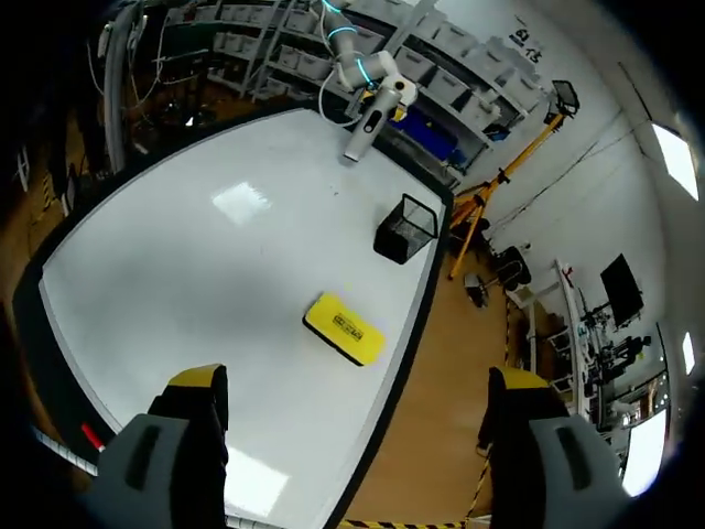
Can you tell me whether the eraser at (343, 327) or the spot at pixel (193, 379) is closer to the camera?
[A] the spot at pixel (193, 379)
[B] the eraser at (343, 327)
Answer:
[A] the spot at pixel (193, 379)
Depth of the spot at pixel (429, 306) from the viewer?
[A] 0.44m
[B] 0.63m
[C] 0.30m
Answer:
[A] 0.44m
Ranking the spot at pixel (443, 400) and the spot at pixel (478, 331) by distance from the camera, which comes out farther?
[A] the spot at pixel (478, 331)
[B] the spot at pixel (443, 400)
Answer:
[A] the spot at pixel (478, 331)
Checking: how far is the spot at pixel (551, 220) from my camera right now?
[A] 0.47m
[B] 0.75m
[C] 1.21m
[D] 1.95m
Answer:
[D] 1.95m
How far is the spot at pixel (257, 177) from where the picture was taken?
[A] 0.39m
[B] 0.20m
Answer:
[A] 0.39m
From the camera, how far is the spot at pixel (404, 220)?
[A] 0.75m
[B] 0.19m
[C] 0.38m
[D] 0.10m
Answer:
[C] 0.38m
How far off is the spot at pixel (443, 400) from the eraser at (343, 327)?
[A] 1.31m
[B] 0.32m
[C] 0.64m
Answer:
[A] 1.31m
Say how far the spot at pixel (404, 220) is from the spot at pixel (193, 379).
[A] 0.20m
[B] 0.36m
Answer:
[B] 0.36m
